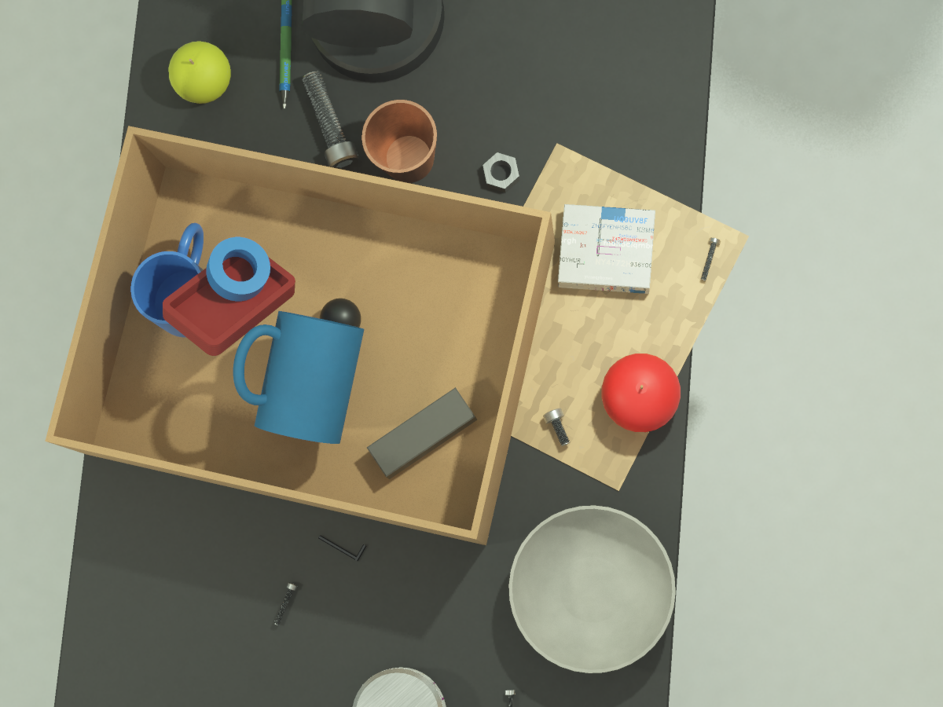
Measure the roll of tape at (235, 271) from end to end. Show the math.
True size ≈ 6.1 cm
Opposite edges: (223, 297), (252, 240)
Size in the image = sqrt((252 - 223)^2 + (297 - 240)^2) = 64 px
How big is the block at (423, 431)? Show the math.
True size ≈ 10.0 cm
Opposite edges: (377, 463), (465, 404)
Size in the image = sqrt((465 - 377)^2 + (463 - 404)^2) = 106 px
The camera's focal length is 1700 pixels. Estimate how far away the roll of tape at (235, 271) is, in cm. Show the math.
Depth = focal length * true size / size in the image = 1700 * 6.1 / 64 = 162.0 cm
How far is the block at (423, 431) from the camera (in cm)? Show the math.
Depth = focal length * true size / size in the image = 1700 * 10.0 / 106 = 160.4 cm
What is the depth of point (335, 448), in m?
1.629
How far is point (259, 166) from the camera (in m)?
1.587
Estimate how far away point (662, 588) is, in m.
1.560
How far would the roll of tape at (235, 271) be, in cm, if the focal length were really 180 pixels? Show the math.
Depth = focal length * true size / size in the image = 180 * 6.1 / 64 = 17.2 cm
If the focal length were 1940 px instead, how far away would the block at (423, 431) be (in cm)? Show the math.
Depth = focal length * true size / size in the image = 1940 * 10.0 / 106 = 183.0 cm
